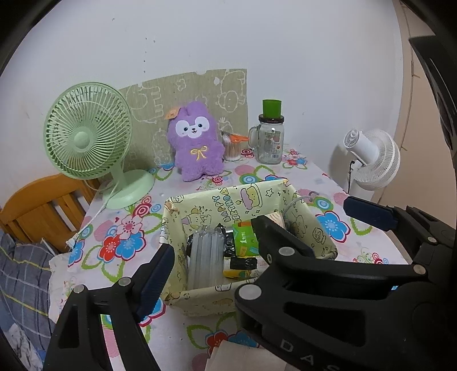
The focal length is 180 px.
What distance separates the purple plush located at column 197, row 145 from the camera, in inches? Its depth is about 17 in.
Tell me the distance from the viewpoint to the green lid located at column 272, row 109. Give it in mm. Close to 409 mm.
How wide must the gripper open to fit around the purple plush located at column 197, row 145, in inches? I'd estimate 5 in.
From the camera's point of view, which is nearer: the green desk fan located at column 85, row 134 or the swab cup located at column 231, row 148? Going with the green desk fan.
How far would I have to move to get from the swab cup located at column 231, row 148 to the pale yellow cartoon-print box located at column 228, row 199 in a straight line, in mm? Estimated: 279 mm.
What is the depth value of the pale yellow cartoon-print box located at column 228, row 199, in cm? I'd estimate 27 cm.
